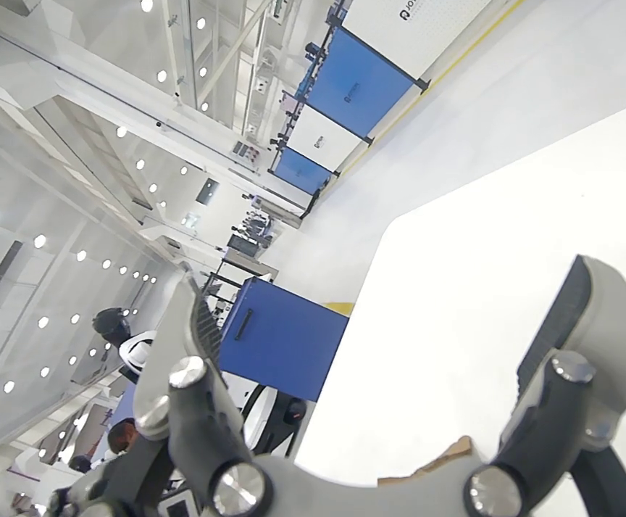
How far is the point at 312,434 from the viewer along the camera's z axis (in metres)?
0.660

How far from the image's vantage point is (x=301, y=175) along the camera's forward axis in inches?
233.38

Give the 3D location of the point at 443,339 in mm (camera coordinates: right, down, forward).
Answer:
(174, 106, 440)

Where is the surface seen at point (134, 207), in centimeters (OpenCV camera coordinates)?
(-298.1, -87.3, 623.2)

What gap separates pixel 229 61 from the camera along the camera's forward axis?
5.432 meters

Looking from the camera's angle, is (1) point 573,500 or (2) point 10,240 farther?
(2) point 10,240

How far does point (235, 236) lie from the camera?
5.941 metres

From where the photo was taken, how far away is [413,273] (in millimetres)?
595

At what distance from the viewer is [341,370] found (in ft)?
2.209

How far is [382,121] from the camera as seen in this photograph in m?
4.512

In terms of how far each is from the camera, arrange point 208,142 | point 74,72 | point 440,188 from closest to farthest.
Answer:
point 440,188
point 74,72
point 208,142

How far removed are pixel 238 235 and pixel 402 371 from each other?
5.643 meters

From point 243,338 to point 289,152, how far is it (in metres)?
4.528

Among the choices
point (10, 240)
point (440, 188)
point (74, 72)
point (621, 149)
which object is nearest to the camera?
point (621, 149)

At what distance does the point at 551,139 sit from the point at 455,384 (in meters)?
1.514

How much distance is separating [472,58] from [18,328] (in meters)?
6.884

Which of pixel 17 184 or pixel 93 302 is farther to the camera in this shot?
pixel 93 302

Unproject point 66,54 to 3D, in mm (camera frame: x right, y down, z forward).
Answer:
(-2304, -1911, 3368)

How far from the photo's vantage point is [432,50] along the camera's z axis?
3213mm

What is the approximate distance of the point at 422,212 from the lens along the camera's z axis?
0.683 m

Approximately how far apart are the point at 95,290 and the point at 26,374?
5.420 feet

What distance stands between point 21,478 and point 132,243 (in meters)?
4.017

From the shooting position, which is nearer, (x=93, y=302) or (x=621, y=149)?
(x=621, y=149)
